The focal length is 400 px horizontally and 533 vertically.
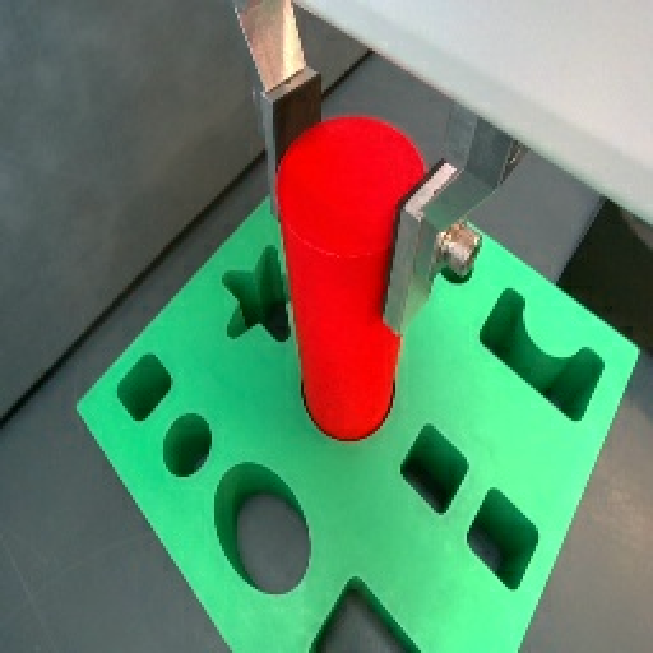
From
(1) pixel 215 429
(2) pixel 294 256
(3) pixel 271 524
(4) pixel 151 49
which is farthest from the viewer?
(4) pixel 151 49

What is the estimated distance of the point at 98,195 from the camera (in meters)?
0.294

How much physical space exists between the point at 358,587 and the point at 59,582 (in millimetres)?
178

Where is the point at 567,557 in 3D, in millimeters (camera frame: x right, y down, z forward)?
(144, 99, 229)

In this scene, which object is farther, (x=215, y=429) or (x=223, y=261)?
(x=223, y=261)

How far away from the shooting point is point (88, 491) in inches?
10.09

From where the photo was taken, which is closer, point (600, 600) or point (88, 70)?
point (600, 600)

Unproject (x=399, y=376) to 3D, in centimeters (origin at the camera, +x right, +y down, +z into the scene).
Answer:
(4.5, 2.0, 22.5)

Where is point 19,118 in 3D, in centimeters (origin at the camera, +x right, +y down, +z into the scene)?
(-20.0, -10.6, 26.5)

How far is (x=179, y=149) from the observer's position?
323 millimetres

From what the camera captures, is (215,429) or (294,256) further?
(215,429)

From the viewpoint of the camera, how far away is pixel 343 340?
15.0 centimetres

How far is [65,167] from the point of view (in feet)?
0.921

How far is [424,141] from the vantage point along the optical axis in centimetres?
36.4

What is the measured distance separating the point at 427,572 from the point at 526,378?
0.401 ft

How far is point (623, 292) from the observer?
0.870ft

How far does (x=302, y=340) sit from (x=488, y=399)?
0.115 metres

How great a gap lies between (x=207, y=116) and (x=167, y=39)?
0.165 feet

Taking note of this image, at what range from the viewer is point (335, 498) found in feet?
0.663

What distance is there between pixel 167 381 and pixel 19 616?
12.8 cm

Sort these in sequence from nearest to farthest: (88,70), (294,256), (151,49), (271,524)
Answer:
(294,256) → (271,524) → (88,70) → (151,49)

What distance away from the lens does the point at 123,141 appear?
0.985 ft

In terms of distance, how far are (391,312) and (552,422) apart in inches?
5.29
